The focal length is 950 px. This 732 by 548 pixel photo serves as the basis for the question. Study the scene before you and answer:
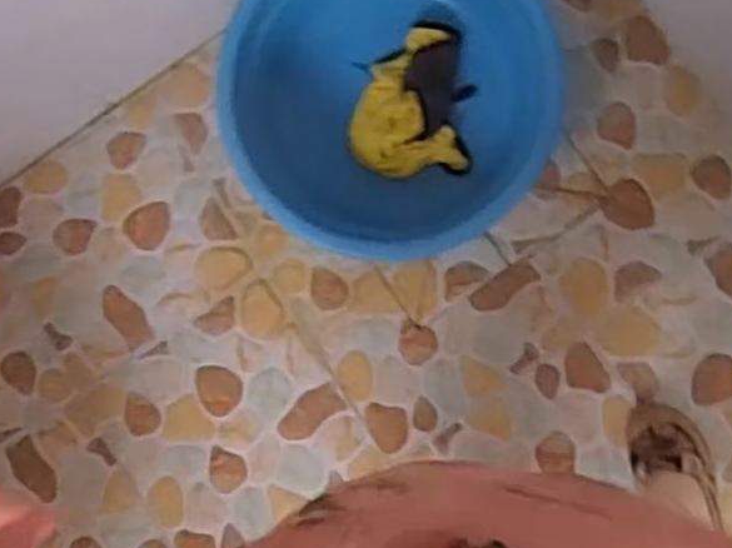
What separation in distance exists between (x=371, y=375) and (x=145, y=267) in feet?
1.121

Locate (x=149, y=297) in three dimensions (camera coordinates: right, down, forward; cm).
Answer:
(-29.3, 3.1, 130.1)

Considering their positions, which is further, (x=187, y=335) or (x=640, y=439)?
(x=187, y=335)

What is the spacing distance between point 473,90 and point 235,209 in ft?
1.172

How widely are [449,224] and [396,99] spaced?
17.9 cm

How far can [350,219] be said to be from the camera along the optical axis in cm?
125.5

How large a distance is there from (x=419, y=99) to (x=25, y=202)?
0.577m

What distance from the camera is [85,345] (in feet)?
4.309

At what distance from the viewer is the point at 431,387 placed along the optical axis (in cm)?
124.5

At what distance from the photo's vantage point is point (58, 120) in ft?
4.229

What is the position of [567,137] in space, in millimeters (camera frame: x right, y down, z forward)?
(267, -182, 1250)

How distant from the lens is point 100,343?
4.298 ft

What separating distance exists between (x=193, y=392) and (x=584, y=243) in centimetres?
55.6

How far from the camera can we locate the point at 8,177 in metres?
1.344

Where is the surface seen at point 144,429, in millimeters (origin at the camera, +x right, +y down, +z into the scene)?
(-296, 208, 1295)

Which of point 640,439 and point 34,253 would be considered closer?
point 640,439

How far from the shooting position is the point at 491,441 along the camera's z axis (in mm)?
1229

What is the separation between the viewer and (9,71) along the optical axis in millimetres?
1230

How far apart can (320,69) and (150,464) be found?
1.877ft

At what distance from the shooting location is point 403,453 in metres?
1.237

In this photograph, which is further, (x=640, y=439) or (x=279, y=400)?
(x=279, y=400)
